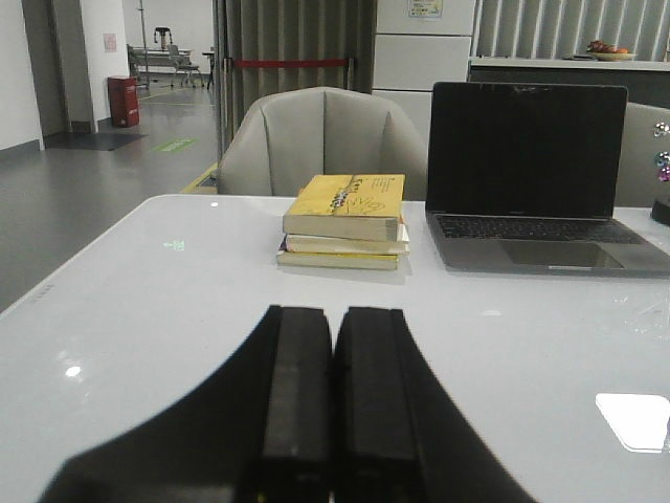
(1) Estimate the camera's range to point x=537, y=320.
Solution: 53.9 cm
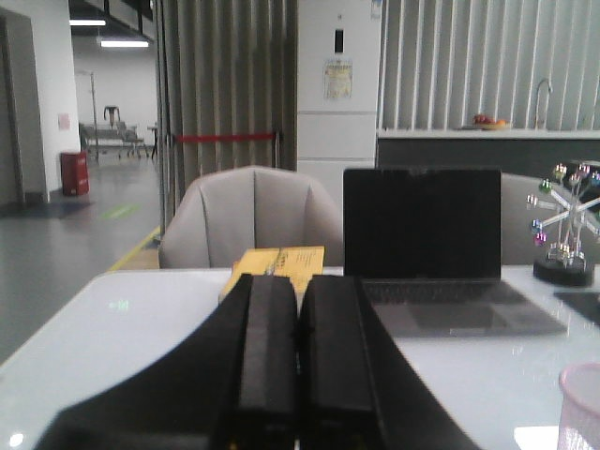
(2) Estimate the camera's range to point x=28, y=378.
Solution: 55.4 cm
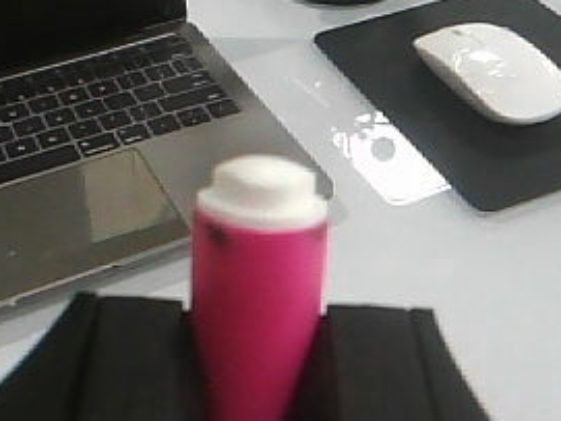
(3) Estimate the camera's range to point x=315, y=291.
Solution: 11.0 cm
